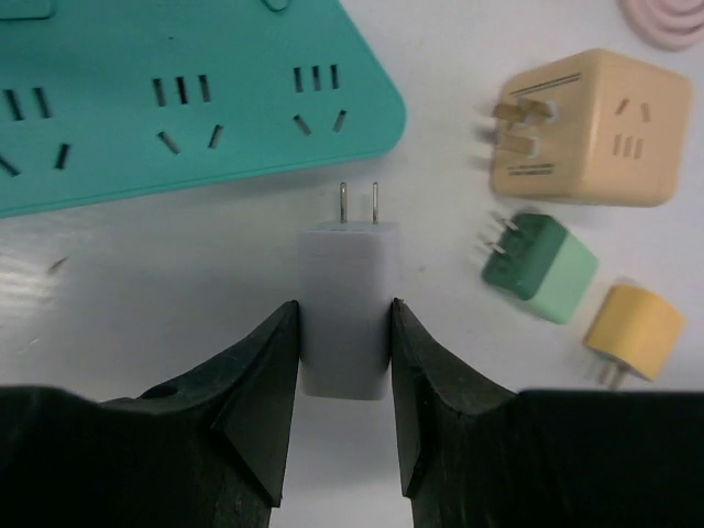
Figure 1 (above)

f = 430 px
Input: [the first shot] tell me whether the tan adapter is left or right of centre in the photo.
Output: Right
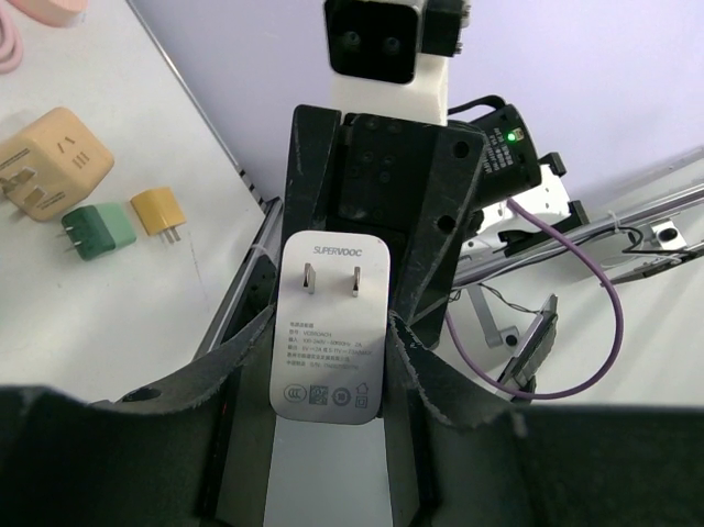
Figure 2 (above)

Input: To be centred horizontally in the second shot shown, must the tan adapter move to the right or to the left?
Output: Right
